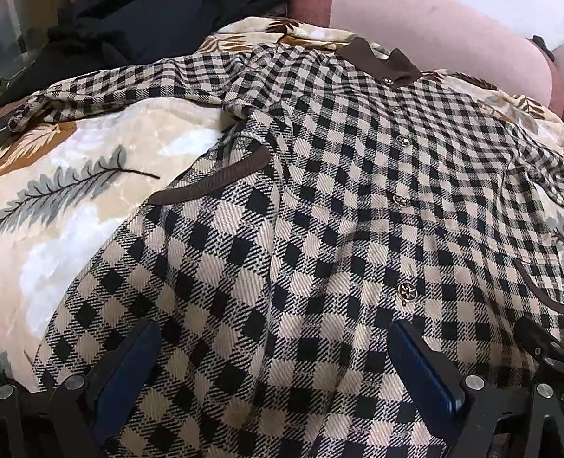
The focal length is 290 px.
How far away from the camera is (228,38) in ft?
1.521

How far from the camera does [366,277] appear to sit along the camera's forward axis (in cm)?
18.3

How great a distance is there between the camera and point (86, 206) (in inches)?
7.80

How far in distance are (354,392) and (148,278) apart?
148mm

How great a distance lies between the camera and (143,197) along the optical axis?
0.217 m

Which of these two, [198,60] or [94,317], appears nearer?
[94,317]

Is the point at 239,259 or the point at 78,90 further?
the point at 78,90

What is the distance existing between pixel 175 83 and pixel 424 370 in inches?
13.68

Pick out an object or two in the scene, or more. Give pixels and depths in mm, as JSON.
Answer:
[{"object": "leaf-print blanket", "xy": [43, 217], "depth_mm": 193}]

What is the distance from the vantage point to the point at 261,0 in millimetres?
485

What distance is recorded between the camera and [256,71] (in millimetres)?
333

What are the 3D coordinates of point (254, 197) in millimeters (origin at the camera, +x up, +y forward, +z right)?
(17, 158, -15)

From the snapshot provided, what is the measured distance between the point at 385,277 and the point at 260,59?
342 mm

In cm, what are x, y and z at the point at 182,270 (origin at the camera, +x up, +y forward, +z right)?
(-2.4, 15.6, -5.7)

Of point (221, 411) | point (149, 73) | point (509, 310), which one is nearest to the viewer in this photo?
point (221, 411)

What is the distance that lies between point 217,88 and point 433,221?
300 millimetres

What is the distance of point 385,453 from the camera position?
0.120 meters

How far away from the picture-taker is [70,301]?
0.146 metres
